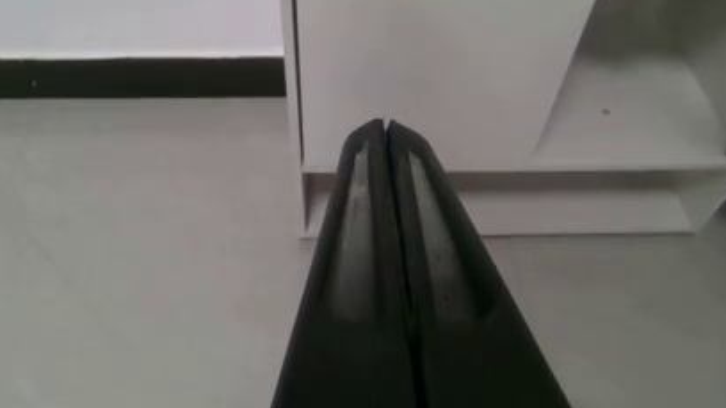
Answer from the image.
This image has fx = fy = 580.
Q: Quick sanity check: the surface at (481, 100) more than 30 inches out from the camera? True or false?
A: false
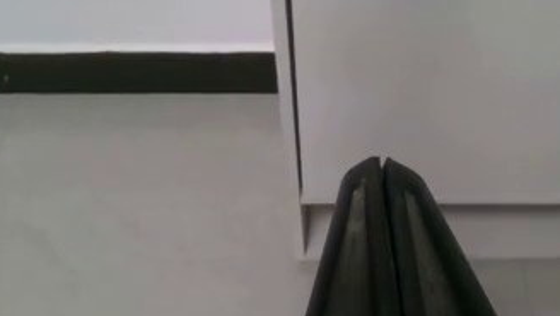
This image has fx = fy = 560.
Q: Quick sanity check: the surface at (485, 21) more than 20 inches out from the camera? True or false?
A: false
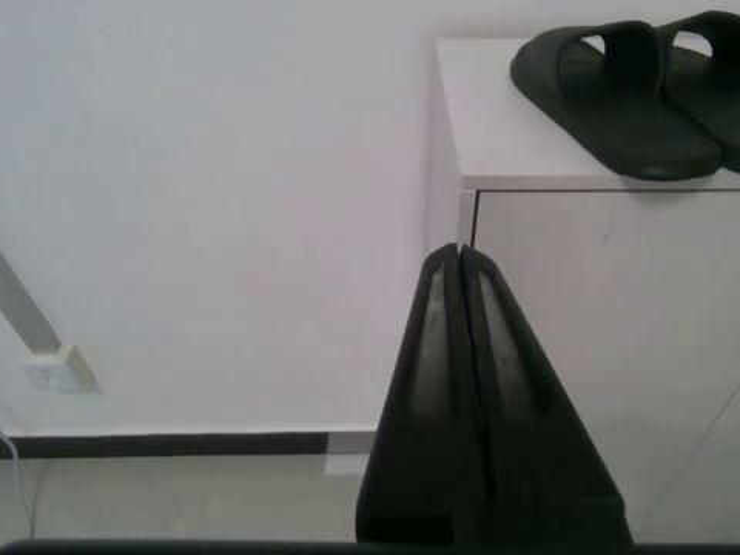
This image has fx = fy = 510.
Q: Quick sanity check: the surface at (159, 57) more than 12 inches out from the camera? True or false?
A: true
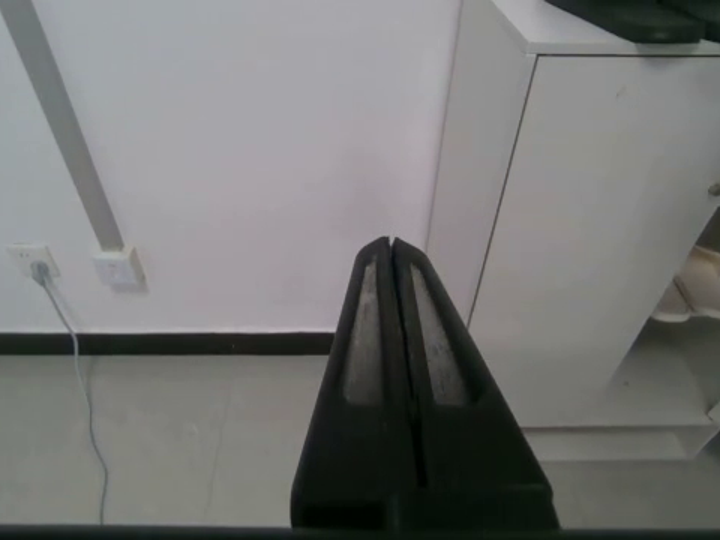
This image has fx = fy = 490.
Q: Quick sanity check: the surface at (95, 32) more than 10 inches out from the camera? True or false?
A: true
